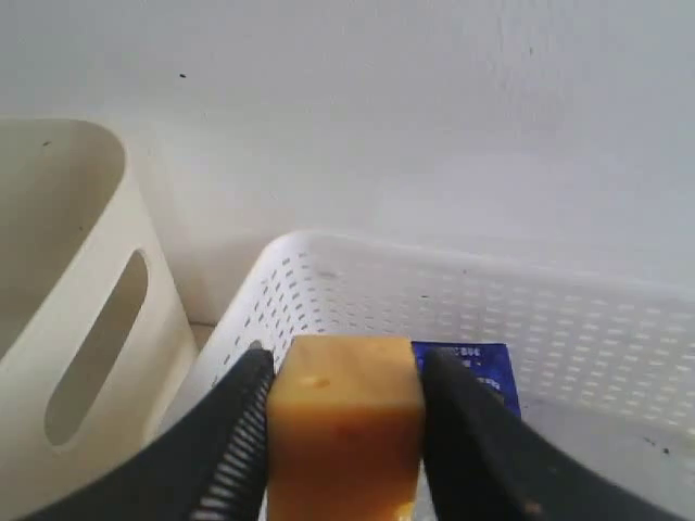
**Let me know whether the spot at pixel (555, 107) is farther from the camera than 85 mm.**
yes

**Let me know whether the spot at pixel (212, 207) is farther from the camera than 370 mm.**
no

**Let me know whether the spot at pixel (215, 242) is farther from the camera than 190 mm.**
yes

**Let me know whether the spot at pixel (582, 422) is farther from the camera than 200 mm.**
yes

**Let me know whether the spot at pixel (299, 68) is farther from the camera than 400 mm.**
no

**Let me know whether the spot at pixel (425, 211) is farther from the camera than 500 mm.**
no

